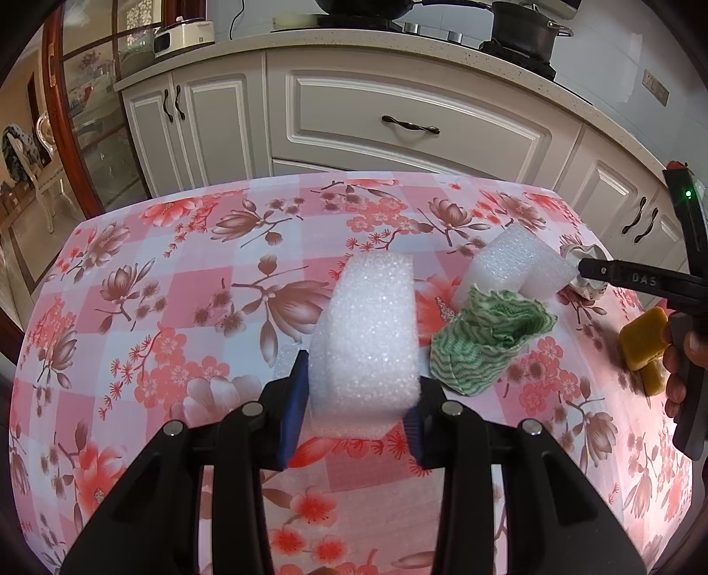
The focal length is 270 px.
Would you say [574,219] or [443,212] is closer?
[443,212]

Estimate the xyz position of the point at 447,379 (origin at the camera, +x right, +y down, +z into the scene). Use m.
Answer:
(0.056, 0.052, 0.147)

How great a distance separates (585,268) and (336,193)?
10.39 inches

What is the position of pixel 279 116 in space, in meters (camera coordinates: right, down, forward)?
(-0.188, -0.448, 0.582)

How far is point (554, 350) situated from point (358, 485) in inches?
7.14

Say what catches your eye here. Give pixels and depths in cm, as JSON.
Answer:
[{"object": "green-and-white wavy cloth", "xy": [491, 341], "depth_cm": 12.0}, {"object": "white foam block", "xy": [367, 319], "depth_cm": 8.7}, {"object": "pink floral tablecloth", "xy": [177, 288], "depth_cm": 18.7}]

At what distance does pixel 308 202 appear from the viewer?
0.868 ft

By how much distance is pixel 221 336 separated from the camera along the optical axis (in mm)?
166

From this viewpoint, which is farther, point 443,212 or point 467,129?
point 467,129

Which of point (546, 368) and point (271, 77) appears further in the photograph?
point (271, 77)

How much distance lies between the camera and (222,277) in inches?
7.74

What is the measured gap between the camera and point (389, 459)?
0.13m

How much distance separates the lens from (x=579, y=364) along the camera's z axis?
0.548ft

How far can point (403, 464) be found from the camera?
4.96 inches

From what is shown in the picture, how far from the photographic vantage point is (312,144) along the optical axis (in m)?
0.62

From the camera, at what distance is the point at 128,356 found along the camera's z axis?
0.15 meters

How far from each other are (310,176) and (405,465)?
29.9 cm
